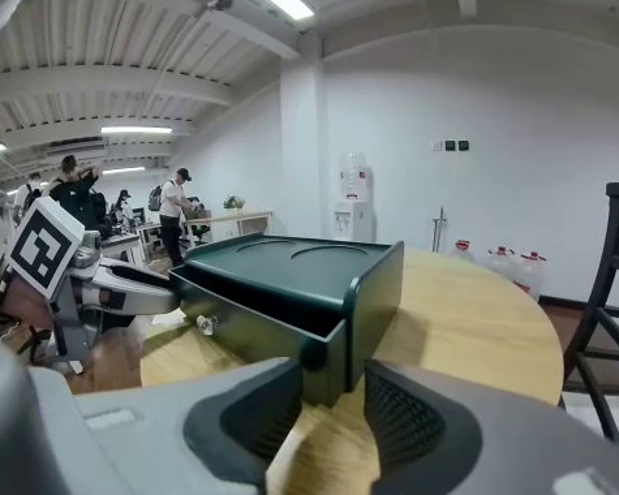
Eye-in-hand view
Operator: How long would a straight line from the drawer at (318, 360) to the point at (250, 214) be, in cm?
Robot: ~259.4 centimeters
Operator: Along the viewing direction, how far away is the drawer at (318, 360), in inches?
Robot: ~3.8 inches
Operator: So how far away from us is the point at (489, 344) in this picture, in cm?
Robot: ~12.5 centimeters
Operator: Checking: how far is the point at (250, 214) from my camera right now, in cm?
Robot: ~252.7 centimeters
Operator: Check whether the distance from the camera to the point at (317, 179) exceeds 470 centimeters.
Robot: no
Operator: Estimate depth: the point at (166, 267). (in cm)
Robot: ~289.5 centimeters
